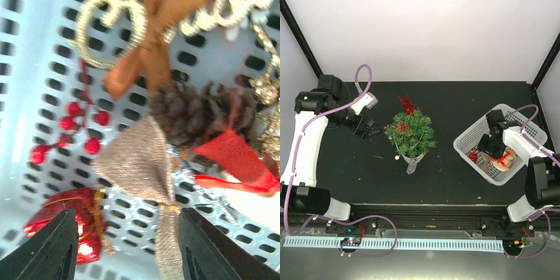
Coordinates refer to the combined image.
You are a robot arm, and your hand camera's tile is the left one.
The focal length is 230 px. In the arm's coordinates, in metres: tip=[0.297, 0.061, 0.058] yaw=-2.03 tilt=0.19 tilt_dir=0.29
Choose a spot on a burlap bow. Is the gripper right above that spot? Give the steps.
Burlap bow: at (142, 159)
Spot straight below the gripper: (135, 186)
Offset right in the image: about 0.003 m
Offset up in the image: about 0.014 m
Image right, in the arm's axes = (cos(yaw), sin(yaw)) = (cos(-2.03), sin(-2.03)) = (-0.443, -0.896)
Image up, in the arm's axes = (-sin(yaw), cos(yaw)) = (0.896, -0.443)
Move = offset right * image right + offset up * image up = 0.003 * (-0.443, -0.896) + 0.014 * (0.896, -0.443) = (0.011, -0.009) m
Target = tip + move = (0.297, 0.061) + (0.011, -0.009) = (0.308, 0.052) m
Distance to move = sqrt(0.011^2 + (-0.009)^2) = 0.014 m
Lined up (within 0.02 m)? 0.014 < 0.02, so yes
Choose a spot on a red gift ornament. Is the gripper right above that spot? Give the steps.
Red gift ornament: at (87, 224)
Spot straight below the gripper: (135, 186)
Offset right in the image: about -0.028 m
Offset up in the image: about -0.028 m
Image right, in the arm's axes = (cos(yaw), sin(yaw)) = (cos(-2.03), sin(-2.03)) = (-0.443, -0.896)
Image up, in the arm's axes = (-sin(yaw), cos(yaw)) = (0.896, -0.443)
Move = offset right * image right + offset up * image up = -0.028 * (-0.443, -0.896) + (-0.028) * (0.896, -0.443) = (-0.013, 0.037) m
Target = tip + move = (0.297, 0.061) + (-0.013, 0.037) = (0.284, 0.098) m
Distance to move = sqrt((-0.013)^2 + 0.037^2) = 0.039 m
Lined up (within 0.02 m)? 0.039 >= 0.02, so no
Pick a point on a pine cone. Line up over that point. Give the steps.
Pine cone: at (203, 114)
Spot straight below the gripper: (135, 186)
Offset right in the image: about 0.028 m
Offset up in the image: about 0.042 m
Image right, in the arm's axes = (cos(yaw), sin(yaw)) = (cos(-2.03), sin(-2.03)) = (-0.443, -0.896)
Image up, in the arm's axes = (-sin(yaw), cos(yaw)) = (0.896, -0.443)
Move = offset right * image right + offset up * image up = 0.028 * (-0.443, -0.896) + 0.042 * (0.896, -0.443) = (0.025, -0.044) m
Target = tip + move = (0.297, 0.061) + (0.025, -0.044) = (0.322, 0.017) m
Distance to move = sqrt(0.025^2 + (-0.044)^2) = 0.051 m
Lined up already (within 0.02 m)? 0.051 >= 0.02, so no
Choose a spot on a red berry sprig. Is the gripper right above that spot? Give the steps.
Red berry sprig: at (67, 123)
Spot straight below the gripper: (135, 186)
Offset right in the image: about -0.039 m
Offset up in the image: about 0.032 m
Image right, in the arm's axes = (cos(yaw), sin(yaw)) = (cos(-2.03), sin(-2.03)) = (-0.443, -0.896)
Image up, in the arm's axes = (-sin(yaw), cos(yaw)) = (0.896, -0.443)
Move = offset right * image right + offset up * image up = -0.039 * (-0.443, -0.896) + 0.032 * (0.896, -0.443) = (0.046, 0.021) m
Target = tip + move = (0.297, 0.061) + (0.046, 0.021) = (0.343, 0.082) m
Distance to move = sqrt(0.046^2 + 0.021^2) = 0.051 m
Lined up (within 0.02 m)? 0.051 >= 0.02, so no
